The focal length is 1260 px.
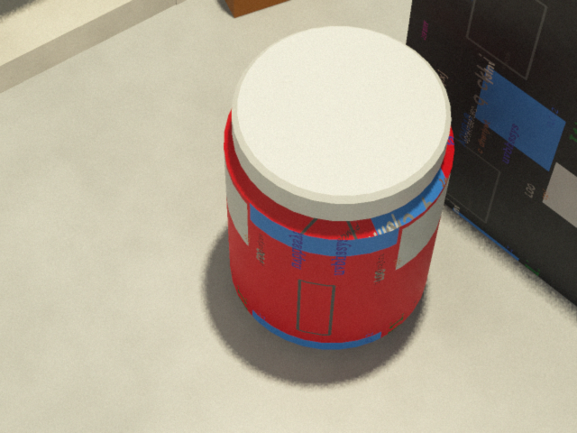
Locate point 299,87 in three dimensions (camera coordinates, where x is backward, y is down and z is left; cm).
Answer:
(-44.2, -4.5, -0.4)

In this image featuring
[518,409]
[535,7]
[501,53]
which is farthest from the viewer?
[518,409]

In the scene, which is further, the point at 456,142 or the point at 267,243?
the point at 456,142

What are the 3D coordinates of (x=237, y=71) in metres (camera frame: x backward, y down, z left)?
(-0.588, -0.067, 0.024)

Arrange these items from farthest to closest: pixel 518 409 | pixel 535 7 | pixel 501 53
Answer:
pixel 518 409 → pixel 501 53 → pixel 535 7

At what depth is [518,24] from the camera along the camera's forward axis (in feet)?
1.424

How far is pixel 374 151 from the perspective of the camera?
428mm

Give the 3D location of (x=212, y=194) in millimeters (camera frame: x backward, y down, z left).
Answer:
(-552, -10, 33)

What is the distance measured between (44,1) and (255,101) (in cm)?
18.9

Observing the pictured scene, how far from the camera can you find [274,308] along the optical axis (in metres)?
0.491

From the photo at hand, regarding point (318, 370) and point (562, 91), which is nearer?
point (562, 91)

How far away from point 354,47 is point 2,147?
19.1 centimetres

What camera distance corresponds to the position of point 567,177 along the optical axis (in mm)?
471

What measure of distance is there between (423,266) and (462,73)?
0.075 meters

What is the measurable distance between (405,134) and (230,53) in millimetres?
182

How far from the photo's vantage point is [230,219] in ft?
1.570

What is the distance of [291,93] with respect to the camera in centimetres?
44.0

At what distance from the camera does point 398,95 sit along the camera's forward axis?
441mm

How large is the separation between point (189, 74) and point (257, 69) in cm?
14.6

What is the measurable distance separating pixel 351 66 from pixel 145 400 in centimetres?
15.9

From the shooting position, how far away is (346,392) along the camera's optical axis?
50.4cm

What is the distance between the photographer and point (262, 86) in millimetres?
442

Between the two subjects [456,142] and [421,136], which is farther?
[456,142]
